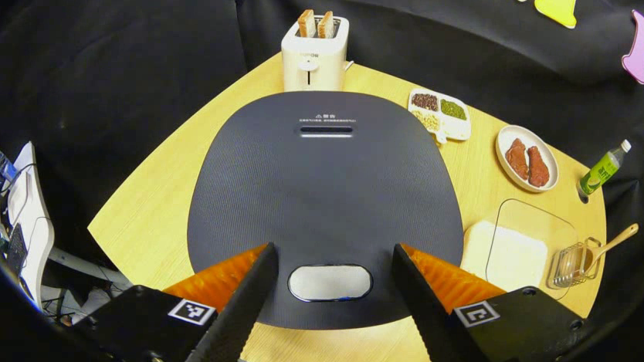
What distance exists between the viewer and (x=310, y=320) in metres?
0.12

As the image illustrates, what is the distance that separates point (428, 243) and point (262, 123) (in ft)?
0.56

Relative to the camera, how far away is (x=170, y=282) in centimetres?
27.9

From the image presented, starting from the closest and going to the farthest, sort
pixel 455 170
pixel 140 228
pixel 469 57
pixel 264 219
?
pixel 264 219
pixel 140 228
pixel 455 170
pixel 469 57

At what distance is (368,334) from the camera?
0.25 metres

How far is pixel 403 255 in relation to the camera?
131 millimetres

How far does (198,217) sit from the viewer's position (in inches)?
6.18

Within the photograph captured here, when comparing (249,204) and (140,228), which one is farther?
(140,228)

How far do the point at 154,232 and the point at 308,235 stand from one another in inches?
12.29

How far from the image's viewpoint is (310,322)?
12.3 cm

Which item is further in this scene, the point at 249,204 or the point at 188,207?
the point at 188,207

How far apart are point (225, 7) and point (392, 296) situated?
0.93 m

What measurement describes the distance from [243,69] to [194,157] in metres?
0.65

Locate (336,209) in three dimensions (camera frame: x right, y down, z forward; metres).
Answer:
(0.009, 0.022, 0.162)

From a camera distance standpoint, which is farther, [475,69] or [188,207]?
[475,69]

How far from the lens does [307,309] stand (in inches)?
5.05

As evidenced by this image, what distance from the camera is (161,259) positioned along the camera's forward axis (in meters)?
0.30

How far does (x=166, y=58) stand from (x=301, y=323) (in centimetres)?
86.1

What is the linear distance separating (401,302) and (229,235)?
117 millimetres

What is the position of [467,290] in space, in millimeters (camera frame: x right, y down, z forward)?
(65, 61, 90)

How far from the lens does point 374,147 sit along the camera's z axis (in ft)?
0.62

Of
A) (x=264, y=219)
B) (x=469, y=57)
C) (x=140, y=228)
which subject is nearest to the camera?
(x=264, y=219)

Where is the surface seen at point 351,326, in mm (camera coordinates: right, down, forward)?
(15, 98, 122)
